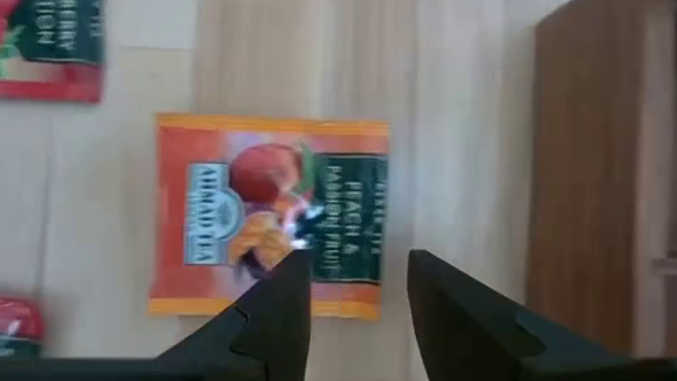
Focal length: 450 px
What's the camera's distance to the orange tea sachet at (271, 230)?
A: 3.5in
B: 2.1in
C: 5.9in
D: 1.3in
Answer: C
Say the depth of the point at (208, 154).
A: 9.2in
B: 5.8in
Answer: B
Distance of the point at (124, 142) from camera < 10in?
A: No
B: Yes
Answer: B
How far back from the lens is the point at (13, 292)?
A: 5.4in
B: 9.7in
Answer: A
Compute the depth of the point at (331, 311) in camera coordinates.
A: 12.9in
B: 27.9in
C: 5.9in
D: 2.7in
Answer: C
